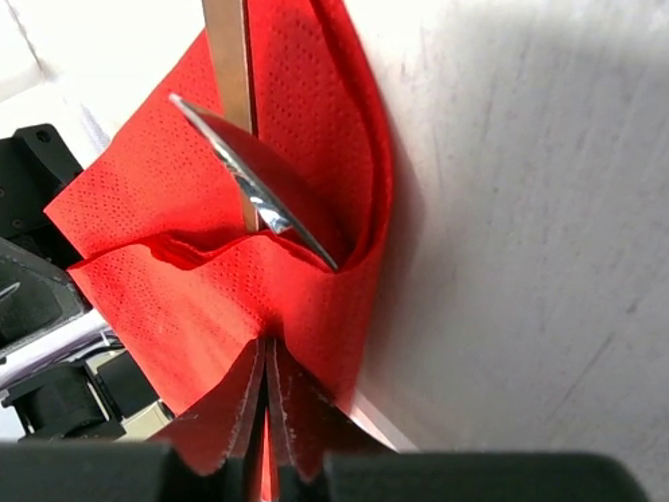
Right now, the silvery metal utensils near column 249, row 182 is 2.8 inches from the gripper tips.
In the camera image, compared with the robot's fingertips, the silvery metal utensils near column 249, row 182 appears higher.
